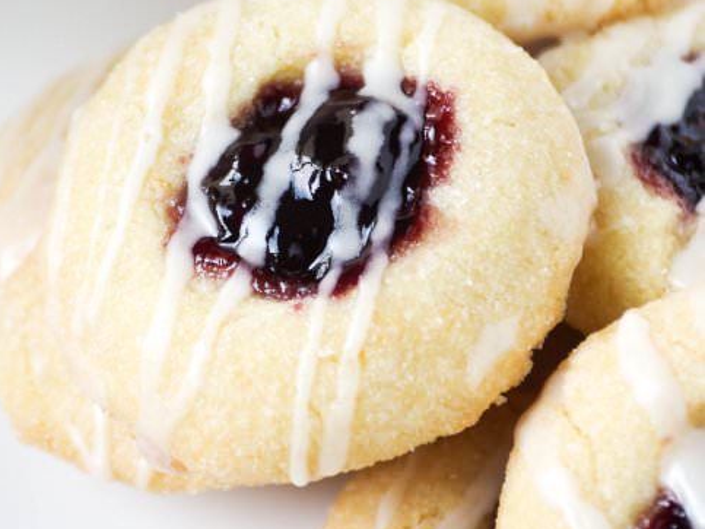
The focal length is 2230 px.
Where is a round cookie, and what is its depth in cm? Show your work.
Position in the image: (314, 228)
Edges: (73, 355), (559, 101)
Apparent size = √((559 - 73)² + (355 - 101)²) = 548 px
True size ≈ 4.6 cm
Distance = focal length × true size / apparent size = 2230 × 4.6 / 548 = 18.7 cm
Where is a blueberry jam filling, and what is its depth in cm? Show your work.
Position in the image: (324, 184)
Edges: (196, 260), (453, 108)
Apparent size = √((453 - 196)² + (260 - 108)²) = 299 px
True size ≈ 2.5 cm
Distance = focal length × true size / apparent size = 2230 × 2.5 / 299 = 18.6 cm
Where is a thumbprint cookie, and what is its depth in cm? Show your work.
Position in the image: (19, 292)
Edges: (2, 129), (66, 459)
Apparent size = √((66 - 2)² + (459 - 129)²) = 336 px
True size ≈ 3.2 cm
Distance = focal length × true size / apparent size = 2230 × 3.2 / 336 = 21.2 cm
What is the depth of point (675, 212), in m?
0.194
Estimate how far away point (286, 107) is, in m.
0.193
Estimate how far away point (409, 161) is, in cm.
18.6
